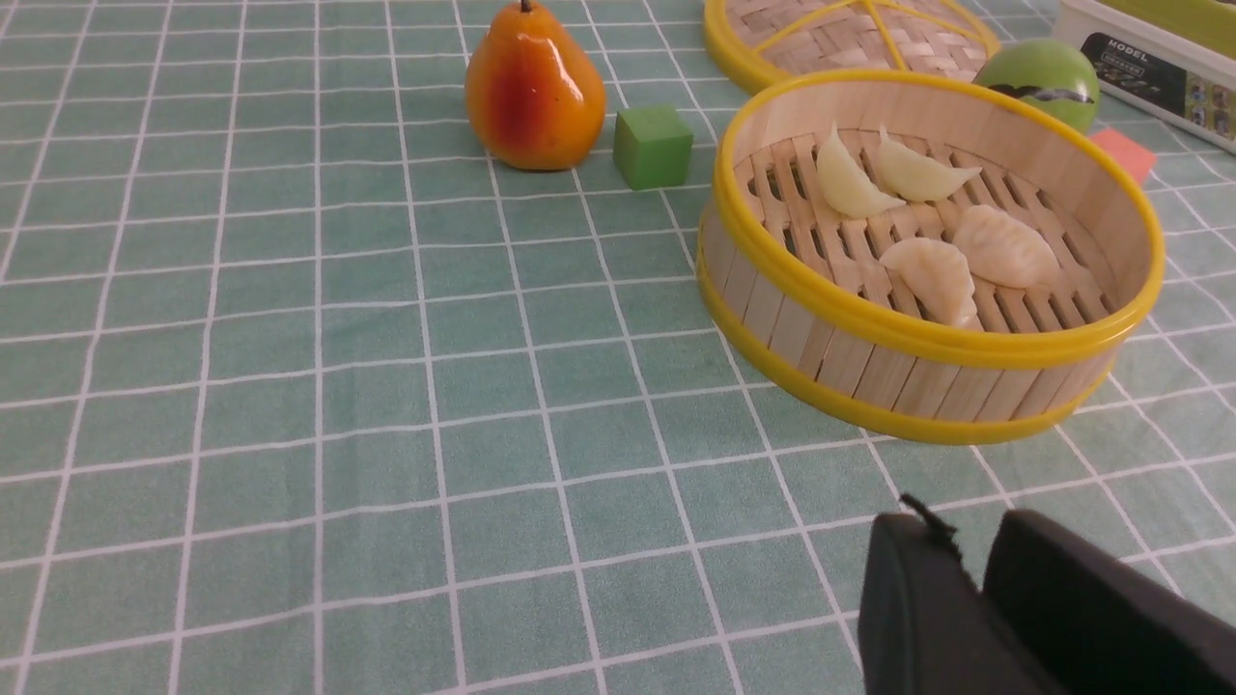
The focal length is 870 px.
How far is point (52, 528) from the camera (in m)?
0.333
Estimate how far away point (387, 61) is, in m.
0.581
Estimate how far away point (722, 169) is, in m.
0.418
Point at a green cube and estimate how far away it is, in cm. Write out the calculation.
Location: (654, 138)
Edge pixels: (653, 106), (653, 187)
Size in the image = 187 - 106 = 81 px
Physical size ≈ 4.7 cm
Distance from the camera = focal length * physical size / size in the image = 870 * 4.7 / 81 = 50.5 cm
